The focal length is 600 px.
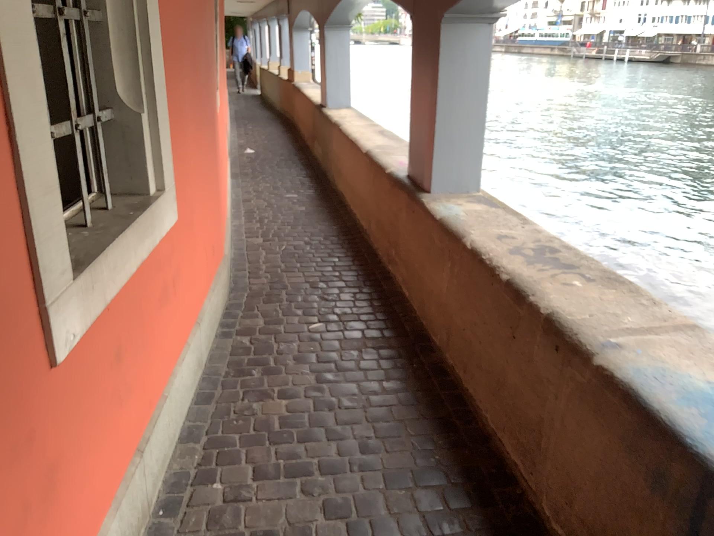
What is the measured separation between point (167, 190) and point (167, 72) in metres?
0.38

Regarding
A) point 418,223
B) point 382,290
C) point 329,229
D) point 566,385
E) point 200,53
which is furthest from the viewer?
point 329,229

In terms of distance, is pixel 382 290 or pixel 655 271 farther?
pixel 382 290

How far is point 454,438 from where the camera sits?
2.17 meters

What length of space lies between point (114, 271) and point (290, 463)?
3.03ft

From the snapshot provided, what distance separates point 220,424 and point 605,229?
1.71 meters

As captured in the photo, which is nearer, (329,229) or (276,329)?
(276,329)

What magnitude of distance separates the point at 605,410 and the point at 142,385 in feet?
4.18

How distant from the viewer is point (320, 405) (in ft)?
7.69

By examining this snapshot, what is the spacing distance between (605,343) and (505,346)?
0.50 m

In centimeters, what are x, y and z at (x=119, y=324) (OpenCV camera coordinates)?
(-61, 15, 159)

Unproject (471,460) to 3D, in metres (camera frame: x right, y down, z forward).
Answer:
(0.41, 0.66, 2.06)

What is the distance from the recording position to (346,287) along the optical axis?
341 cm

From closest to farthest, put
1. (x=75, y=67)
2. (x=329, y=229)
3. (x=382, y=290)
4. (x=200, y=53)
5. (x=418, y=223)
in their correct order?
(x=75, y=67)
(x=200, y=53)
(x=418, y=223)
(x=382, y=290)
(x=329, y=229)

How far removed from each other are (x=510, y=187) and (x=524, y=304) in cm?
123

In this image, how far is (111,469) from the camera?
5.00 feet

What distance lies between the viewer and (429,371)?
2594 mm

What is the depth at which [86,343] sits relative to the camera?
1371 millimetres

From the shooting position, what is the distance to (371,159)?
13.7 feet

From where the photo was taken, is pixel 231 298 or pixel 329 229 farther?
pixel 329 229

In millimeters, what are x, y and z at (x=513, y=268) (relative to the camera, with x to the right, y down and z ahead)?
(571, -1, 2109)

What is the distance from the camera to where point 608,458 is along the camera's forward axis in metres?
1.46

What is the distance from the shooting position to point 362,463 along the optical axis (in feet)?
6.64
